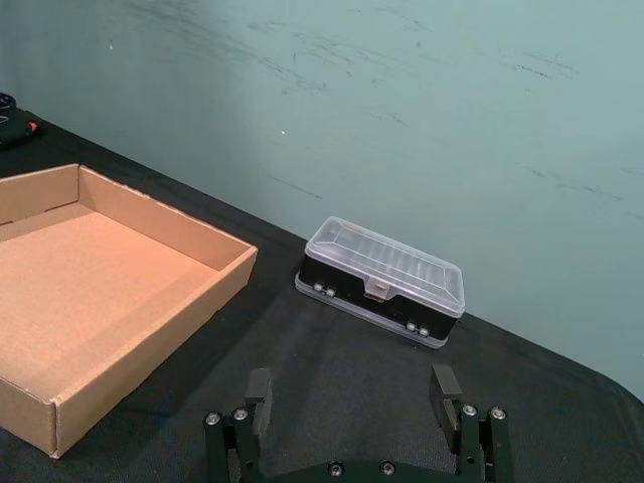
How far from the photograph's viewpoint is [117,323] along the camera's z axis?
0.278m

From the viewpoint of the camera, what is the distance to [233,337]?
30.6 centimetres

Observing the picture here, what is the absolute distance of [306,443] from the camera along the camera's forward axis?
24.6cm

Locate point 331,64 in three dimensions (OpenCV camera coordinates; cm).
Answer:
(1.8, -29.9, 66.4)

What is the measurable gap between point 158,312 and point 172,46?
64.2 cm

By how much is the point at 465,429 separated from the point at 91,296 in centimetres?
27.4

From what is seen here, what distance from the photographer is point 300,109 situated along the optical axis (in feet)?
2.323

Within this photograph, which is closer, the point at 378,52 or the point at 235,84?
the point at 378,52

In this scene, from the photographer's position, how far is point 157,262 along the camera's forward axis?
1.160ft

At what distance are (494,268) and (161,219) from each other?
55.6 centimetres

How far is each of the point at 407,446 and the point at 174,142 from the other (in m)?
0.752

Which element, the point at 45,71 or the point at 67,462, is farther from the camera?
the point at 45,71

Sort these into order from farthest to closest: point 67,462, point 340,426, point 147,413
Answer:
point 340,426 → point 147,413 → point 67,462

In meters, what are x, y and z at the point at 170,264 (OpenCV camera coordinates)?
(-0.136, 0.020, 0.357)

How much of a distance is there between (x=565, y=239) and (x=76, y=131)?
3.372 feet

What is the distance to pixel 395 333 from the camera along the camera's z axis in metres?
0.376

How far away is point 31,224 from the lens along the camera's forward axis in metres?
0.343

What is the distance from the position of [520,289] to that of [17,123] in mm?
771

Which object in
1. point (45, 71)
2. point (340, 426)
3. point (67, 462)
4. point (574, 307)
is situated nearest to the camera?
point (67, 462)

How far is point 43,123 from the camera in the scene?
1.755 ft

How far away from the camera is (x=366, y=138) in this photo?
26.99 inches

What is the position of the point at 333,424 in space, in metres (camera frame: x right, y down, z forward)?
(0.008, 0.122, 0.265)
